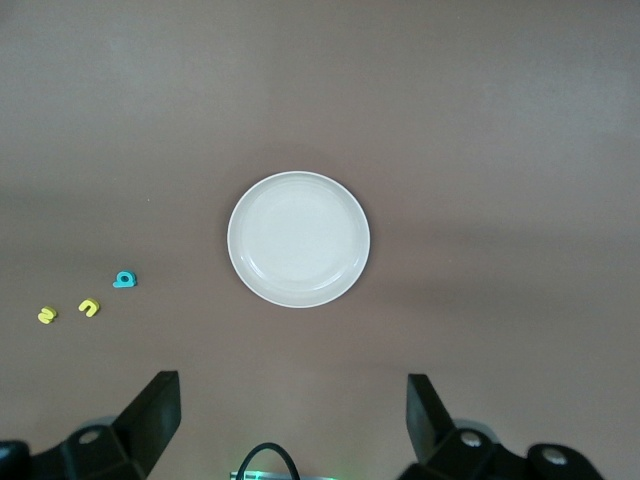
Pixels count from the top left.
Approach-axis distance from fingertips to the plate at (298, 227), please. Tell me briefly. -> 39.8 centimetres or so.
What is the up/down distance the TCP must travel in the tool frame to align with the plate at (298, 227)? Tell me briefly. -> Looks like 3.4 centimetres up.
